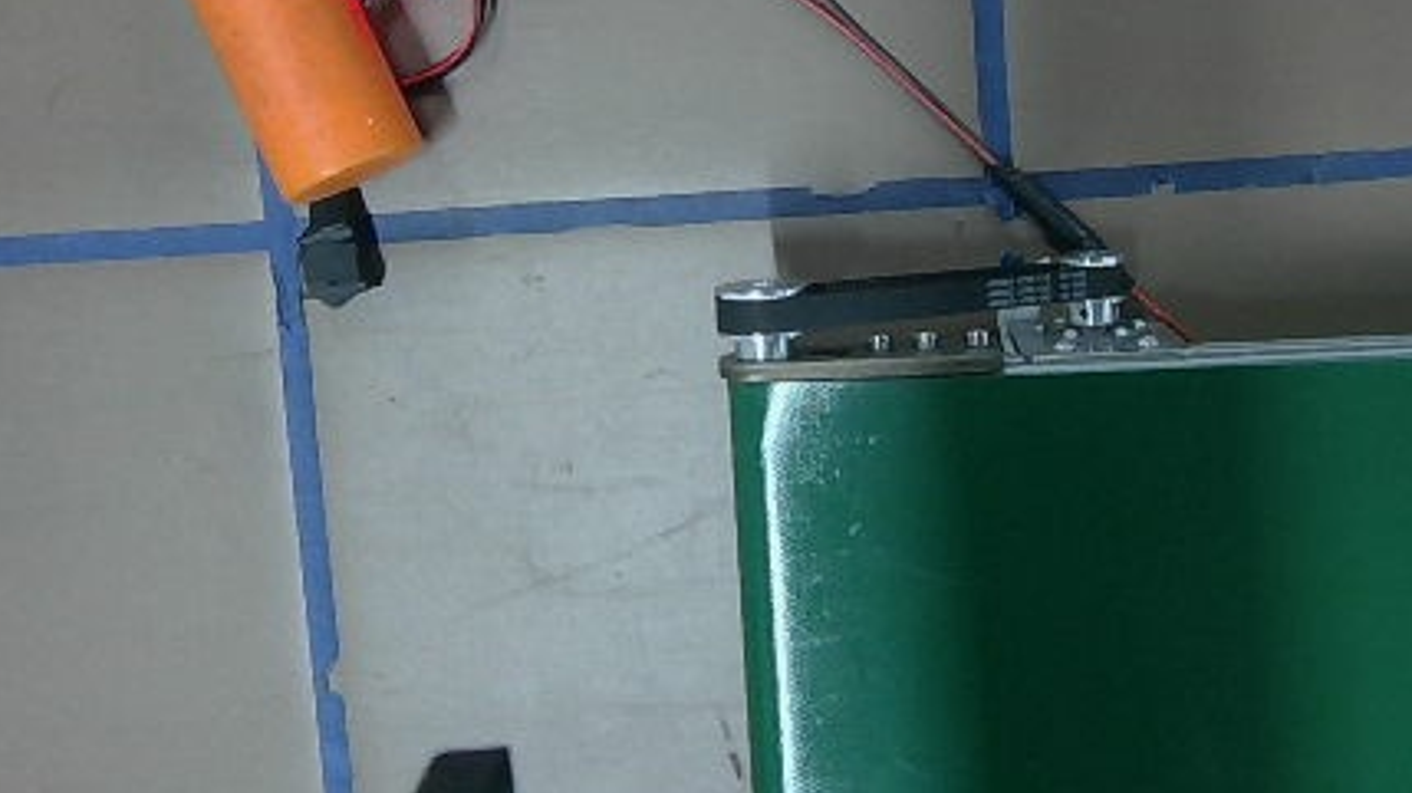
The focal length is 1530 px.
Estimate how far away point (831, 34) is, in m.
0.501
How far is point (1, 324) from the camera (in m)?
0.518
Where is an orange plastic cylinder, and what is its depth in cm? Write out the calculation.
Position in the image: (274, 4)
Endpoints: (232, 84), (366, 21)
Span in the image = sqrt((366 - 232)**2 + (84 - 21)**2) = 148 px
Actual span ~ 4.4 cm
Distance from the camera = focal length * actual span / span in the image = 1530 * 4.4 / 148 = 45.5 cm
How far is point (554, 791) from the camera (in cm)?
53.2
